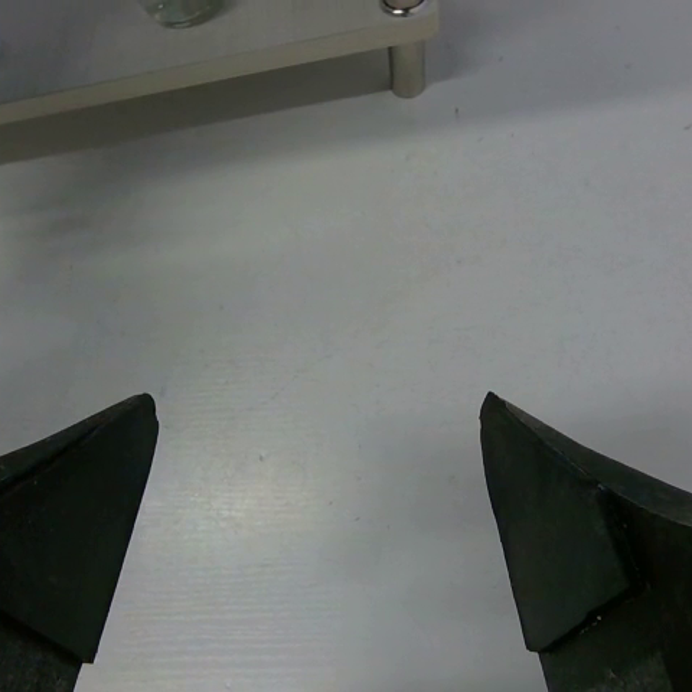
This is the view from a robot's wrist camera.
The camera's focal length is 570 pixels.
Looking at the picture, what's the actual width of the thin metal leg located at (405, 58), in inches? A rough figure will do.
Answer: Roughly 1 in.
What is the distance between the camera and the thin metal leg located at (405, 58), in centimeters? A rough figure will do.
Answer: I'd say 38 cm.
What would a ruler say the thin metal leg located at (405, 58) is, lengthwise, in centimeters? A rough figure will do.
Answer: It's about 4 cm long.
